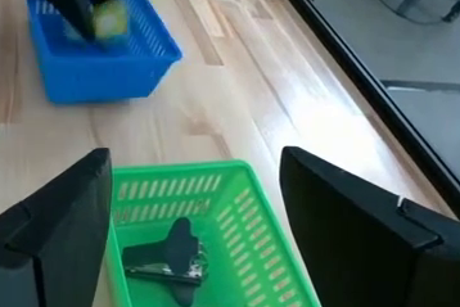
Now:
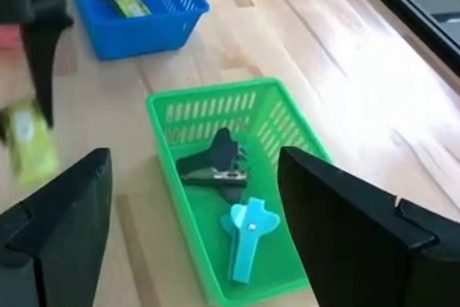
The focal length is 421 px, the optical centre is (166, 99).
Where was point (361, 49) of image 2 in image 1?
[327, 126]
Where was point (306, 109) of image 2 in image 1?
[269, 190]
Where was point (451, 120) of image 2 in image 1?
hidden
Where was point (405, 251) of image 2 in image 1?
on the gripper
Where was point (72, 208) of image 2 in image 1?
on the gripper
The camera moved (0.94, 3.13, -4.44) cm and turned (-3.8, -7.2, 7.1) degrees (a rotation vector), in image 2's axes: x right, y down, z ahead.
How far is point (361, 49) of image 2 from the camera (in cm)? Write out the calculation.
Match in image 1: (327, 126)
Lens distortion: small
Without the rotation = (327, 126) rotated by (3.8, 7.2, -7.1) degrees = (391, 74)
Parallax in x = 391 − 361 = 30 px
Pixels from centre = 391 − 166 = 225 px
Depth = (focal length × move right − pixels from centre × move ahead) ÷ parallax = (421 × 0.94 − 225 × (-4.44)) ÷ 30 = (395.74 − (-999)) ÷ 30 = 1394.74 ÷ 30 = 46.5 cm
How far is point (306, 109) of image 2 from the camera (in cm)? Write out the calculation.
Match in image 1: (269, 190)
Lens distortion: small
Without the rotation = (269, 190) rotated by (3.8, 7.2, -7.1) degrees = (335, 147)
Parallax in y = 147 − 109 = 38 px
Pixels from centre = 147 − 99 = 48 px
Depth = (focal length × move down − pixels from centre × move ahead) ÷ parallax = (421 × 3.13 − 48 × (-4.44)) ÷ 38 = (1317.73 − (-213.12)) ÷ 38 = 1530.85 ÷ 38 = 40.3 cm
